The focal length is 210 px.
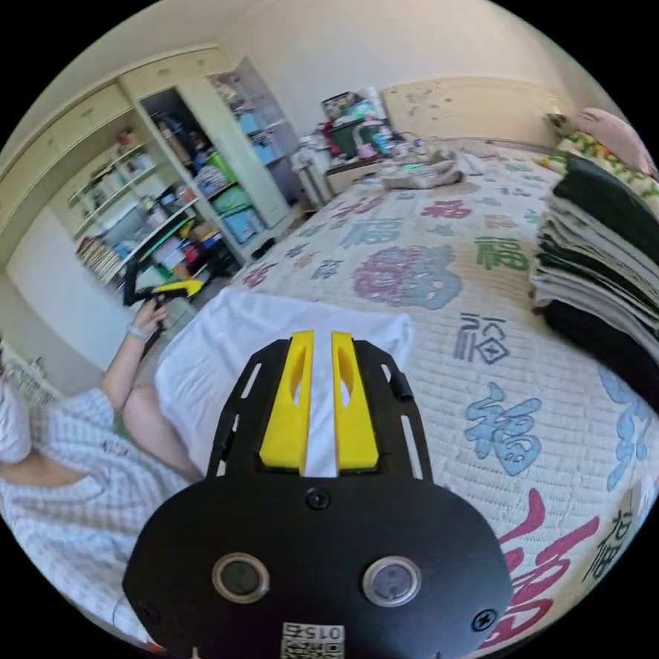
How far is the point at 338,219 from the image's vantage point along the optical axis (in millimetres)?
603

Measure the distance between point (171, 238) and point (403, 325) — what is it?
2.213 meters

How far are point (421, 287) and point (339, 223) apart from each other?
0.390m

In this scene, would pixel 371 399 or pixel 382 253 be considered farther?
pixel 382 253

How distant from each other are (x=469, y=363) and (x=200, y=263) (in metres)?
2.385

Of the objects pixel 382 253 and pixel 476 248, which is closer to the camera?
pixel 476 248

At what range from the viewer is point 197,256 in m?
1.819

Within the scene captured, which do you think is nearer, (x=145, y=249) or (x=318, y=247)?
(x=318, y=247)

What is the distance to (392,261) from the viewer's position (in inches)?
13.36

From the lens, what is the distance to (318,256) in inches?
17.92

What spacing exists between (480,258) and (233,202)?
7.113 feet

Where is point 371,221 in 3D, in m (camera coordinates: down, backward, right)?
(-0.276, -0.489, 0.107)

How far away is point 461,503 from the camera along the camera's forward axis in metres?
0.039

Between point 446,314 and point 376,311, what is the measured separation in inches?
3.66

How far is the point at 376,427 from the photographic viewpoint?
67 mm

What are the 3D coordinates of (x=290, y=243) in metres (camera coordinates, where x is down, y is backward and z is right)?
(-0.271, -0.618, -0.119)

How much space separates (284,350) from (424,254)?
31.8cm

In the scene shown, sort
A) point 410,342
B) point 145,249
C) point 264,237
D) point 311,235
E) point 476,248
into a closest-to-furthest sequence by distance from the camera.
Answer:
point 410,342, point 476,248, point 311,235, point 145,249, point 264,237

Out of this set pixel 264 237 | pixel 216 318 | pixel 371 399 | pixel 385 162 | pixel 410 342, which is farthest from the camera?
pixel 264 237

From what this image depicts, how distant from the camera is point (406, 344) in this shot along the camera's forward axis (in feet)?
0.764

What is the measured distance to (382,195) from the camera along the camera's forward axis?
2.024 ft

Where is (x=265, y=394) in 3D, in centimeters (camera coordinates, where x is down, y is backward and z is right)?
(2.6, -7.7, -2.5)

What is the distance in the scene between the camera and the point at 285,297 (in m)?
0.404
